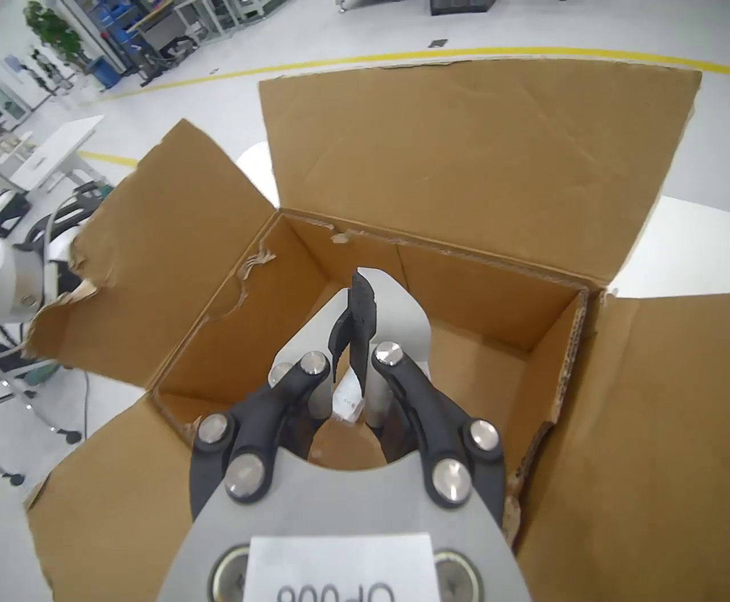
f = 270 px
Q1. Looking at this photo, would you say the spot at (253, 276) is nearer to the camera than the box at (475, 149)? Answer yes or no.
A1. No.

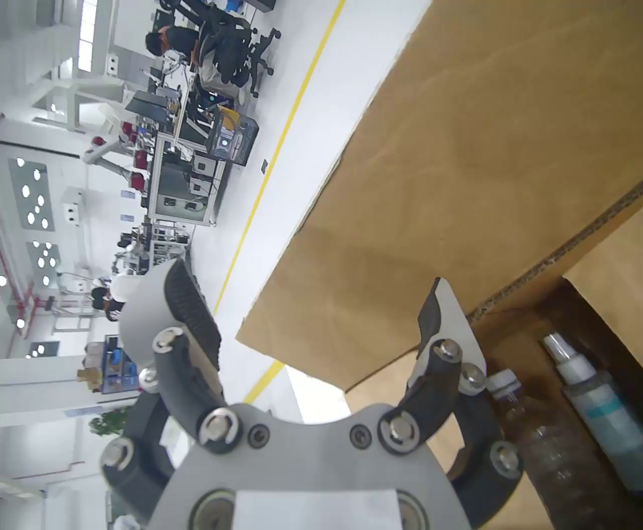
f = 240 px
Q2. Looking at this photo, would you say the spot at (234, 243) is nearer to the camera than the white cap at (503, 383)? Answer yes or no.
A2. No.

